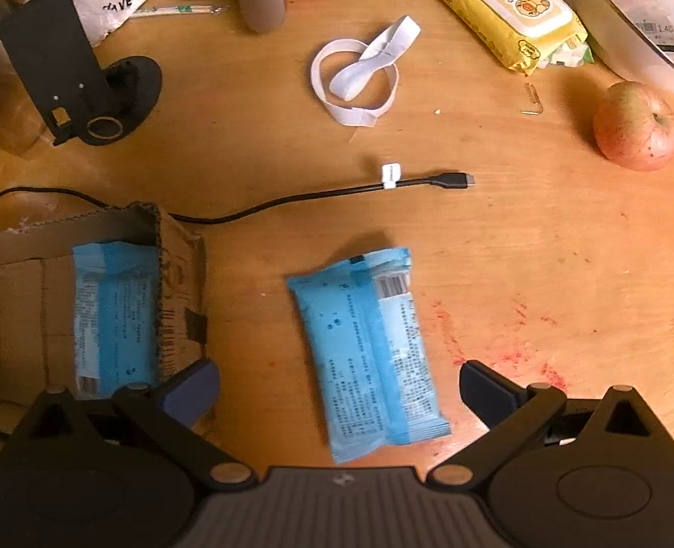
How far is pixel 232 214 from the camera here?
0.247 metres

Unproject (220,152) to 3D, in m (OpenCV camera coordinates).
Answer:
(-0.085, -0.088, 0.256)

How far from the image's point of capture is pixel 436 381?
237mm

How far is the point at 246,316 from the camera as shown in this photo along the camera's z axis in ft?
0.796

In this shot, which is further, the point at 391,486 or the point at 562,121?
the point at 562,121

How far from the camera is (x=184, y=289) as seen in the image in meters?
0.202

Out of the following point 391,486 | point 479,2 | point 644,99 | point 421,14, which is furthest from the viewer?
point 421,14

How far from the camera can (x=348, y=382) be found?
216 millimetres

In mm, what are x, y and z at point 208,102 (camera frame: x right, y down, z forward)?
(-101, -134, 262)

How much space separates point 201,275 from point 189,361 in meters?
0.063

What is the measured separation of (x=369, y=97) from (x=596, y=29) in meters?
0.233

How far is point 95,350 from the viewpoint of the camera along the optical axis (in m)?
0.218

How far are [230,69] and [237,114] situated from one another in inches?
1.86

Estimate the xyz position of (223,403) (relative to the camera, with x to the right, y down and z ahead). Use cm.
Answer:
(-7.6, 8.7, 23.6)

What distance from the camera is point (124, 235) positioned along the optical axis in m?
0.215

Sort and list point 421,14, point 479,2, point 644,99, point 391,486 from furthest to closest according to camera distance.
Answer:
point 421,14
point 479,2
point 644,99
point 391,486

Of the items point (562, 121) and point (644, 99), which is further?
point (562, 121)

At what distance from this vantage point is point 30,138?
239 millimetres

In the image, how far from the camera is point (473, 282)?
0.801 ft

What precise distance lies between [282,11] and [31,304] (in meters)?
0.304

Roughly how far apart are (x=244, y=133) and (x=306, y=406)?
0.196 m

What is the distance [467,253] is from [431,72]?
0.483ft

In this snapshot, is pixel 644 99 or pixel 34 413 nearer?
pixel 34 413
